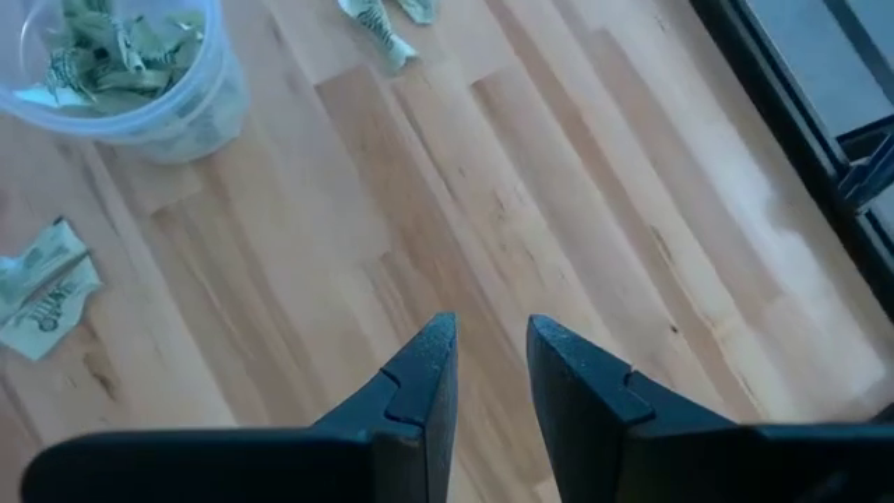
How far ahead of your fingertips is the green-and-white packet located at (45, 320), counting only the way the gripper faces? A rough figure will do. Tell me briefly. That'd be 13 cm.
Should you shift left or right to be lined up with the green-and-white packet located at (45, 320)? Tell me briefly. Should be left.
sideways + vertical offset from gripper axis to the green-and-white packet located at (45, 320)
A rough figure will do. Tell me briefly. It's 24 cm to the left and 7 cm down.
